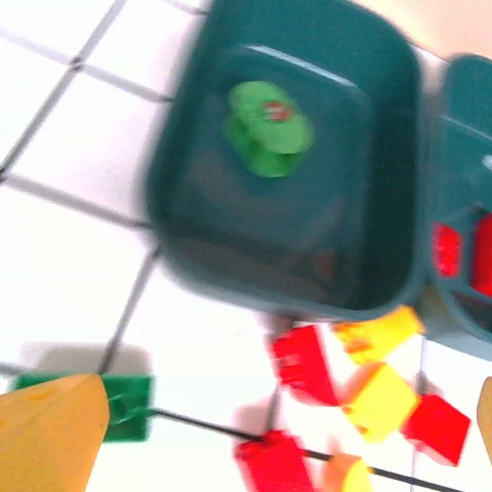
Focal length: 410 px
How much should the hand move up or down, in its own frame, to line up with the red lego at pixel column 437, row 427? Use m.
The gripper's vertical error to the red lego at pixel column 437, row 427, expressed in its own frame, is 0.137m down.

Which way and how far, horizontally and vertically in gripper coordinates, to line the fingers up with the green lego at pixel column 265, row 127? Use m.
It's 0.016m left and 0.024m up in the gripper's frame.

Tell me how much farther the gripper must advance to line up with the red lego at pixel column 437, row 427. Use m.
Around 0.105m forward.

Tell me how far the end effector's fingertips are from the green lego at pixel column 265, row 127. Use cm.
21.4cm in a straight line.

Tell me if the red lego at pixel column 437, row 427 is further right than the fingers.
Yep

